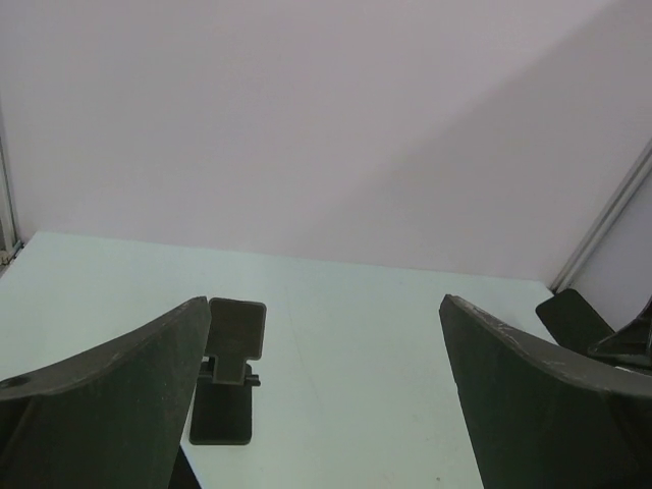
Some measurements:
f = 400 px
In this picture, how far from the camera is pixel (55, 318) in cm?
53.3

please estimate depth for pixel (386, 272)
Give it in cm.
84.8

Compare the depth of pixel (562, 455) and pixel (271, 233); which is closer to the camera?
pixel (562, 455)

Does pixel (379, 198) or pixel (136, 87) sit farther from the camera?
pixel (379, 198)

Let me know the depth of pixel (127, 351). Give it in cm.
9.2

Measure how far pixel (136, 87) and pixel (386, 272) are from each other. Give it in cm.
56.5

